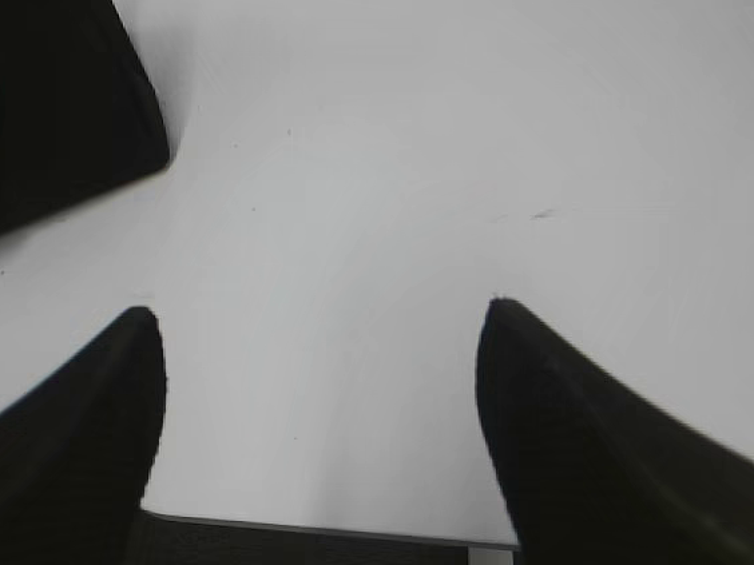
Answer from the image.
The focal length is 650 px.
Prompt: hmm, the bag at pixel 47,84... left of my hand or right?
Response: left

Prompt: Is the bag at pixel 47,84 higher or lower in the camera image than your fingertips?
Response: higher

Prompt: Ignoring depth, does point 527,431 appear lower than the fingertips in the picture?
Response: yes

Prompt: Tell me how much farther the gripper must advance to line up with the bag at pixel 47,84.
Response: 0.238 m

